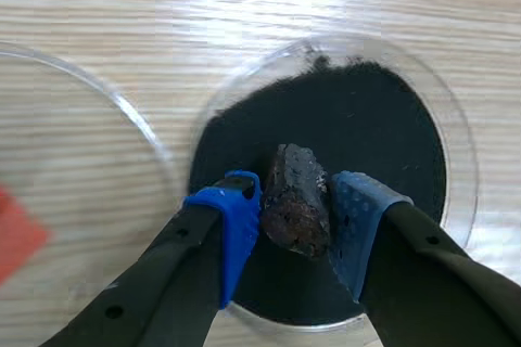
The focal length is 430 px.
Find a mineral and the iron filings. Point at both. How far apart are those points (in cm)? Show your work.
Mineral: pixel (295, 204), depth ≈ 13.7 cm
Iron filings: pixel (372, 124), depth ≈ 14.2 cm
Offset in the image plane ≈ 3.7 cm
Depth offset = 14.2 - 13.7 = 0.5 cm
Straight-line distance = √(offset in the image plane² + depth offset²) = √(3.7² + 0.5²) = 3.7 cm
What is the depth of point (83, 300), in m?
0.122
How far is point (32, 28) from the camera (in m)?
0.112
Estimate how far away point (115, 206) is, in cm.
12.2
